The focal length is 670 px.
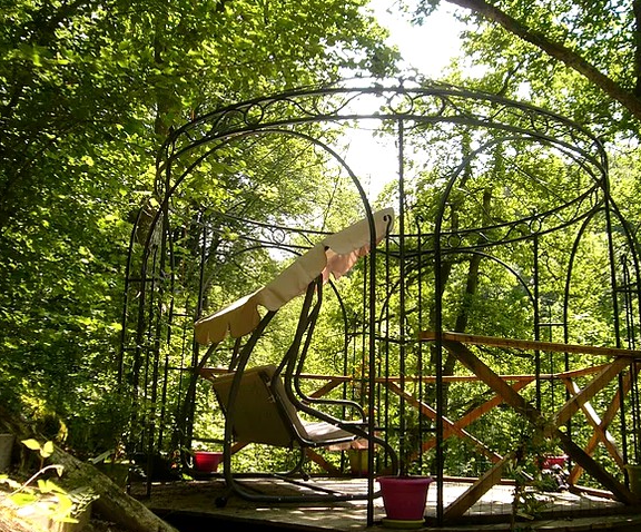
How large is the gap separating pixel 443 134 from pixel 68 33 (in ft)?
30.6

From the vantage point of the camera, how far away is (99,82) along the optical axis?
4647mm

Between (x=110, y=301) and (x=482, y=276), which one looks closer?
(x=110, y=301)

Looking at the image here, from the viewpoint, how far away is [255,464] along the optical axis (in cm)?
1483

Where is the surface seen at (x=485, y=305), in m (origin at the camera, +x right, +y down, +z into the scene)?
(3.27, 0.78, 13.21)

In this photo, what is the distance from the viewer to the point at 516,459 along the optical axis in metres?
3.62

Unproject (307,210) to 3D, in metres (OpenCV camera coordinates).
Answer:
(-0.31, -1.33, 16.17)

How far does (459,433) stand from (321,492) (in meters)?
1.35

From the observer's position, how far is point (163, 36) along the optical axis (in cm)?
592

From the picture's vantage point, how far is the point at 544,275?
48.1ft

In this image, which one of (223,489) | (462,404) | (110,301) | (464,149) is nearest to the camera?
(223,489)

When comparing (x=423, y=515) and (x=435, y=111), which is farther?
(x=435, y=111)

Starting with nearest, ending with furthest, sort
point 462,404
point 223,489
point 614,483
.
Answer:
point 614,483 < point 223,489 < point 462,404

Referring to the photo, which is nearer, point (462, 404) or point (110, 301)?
point (110, 301)

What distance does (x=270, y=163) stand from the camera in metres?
14.3

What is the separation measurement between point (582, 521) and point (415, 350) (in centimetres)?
352

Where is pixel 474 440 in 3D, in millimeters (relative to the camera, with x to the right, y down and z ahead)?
(1367, 1544, 5925)

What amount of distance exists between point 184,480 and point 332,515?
2260mm

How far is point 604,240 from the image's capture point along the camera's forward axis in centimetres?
1966

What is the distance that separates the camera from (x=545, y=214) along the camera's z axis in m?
6.95

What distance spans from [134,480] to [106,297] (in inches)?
64.9

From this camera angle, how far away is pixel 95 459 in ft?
13.4

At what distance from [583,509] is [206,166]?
4319 millimetres
